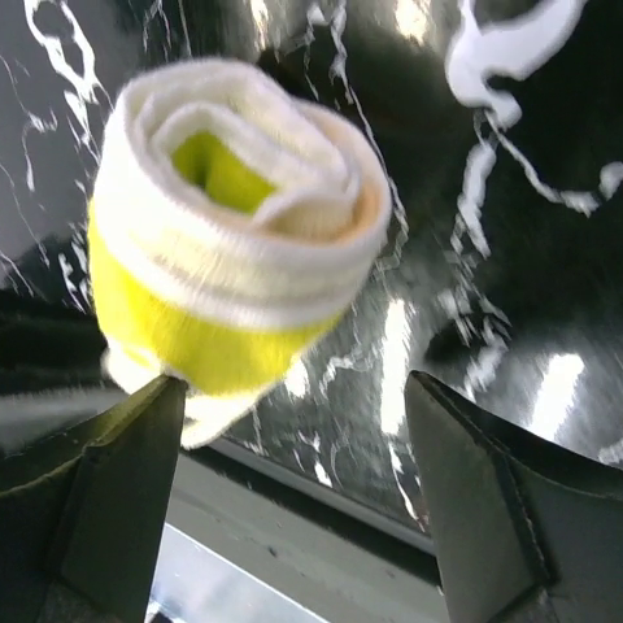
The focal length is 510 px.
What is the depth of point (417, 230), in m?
0.13
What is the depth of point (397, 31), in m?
0.10
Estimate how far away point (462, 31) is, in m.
0.10
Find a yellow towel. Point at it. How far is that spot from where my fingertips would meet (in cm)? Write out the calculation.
Where the fingertips would meet: pixel (293, 383), depth ≈ 14.9 cm
Yellow towel: pixel (240, 201), depth ≈ 11.0 cm
Forward = object depth - fingertip depth = 11.0 - 14.9 = -3.9 cm
Right of the fingertips ≈ -1.1 cm
Down from the fingertips ≈ -4.4 cm
Distance = √(forward² + right² + down²) = √((-3.9)² + (-1.1)² + (-4.4)²) = 6.0 cm
